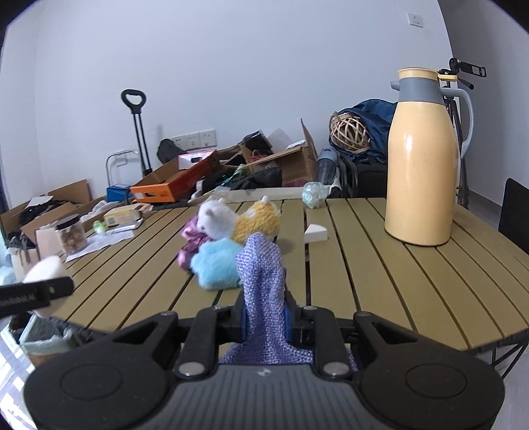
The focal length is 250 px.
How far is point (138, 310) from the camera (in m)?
0.301
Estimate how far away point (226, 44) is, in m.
0.984
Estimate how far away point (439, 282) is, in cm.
28.2
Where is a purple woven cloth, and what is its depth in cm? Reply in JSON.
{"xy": [263, 281], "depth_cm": 12.1}
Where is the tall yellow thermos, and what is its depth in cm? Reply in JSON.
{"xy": [423, 158], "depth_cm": 32.5}
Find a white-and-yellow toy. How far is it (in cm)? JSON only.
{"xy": [239, 220], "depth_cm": 39.9}
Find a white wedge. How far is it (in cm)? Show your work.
Pixel: (316, 233)
Endpoints: (303, 235), (327, 230)
Span in pixels = sqrt((327 - 303)**2 + (235 - 230)**2) = 25 px
Real span ~ 4.5 cm
Distance from the camera = focal length * real span / span in pixels = 250 * 4.5 / 25 = 45.0 cm
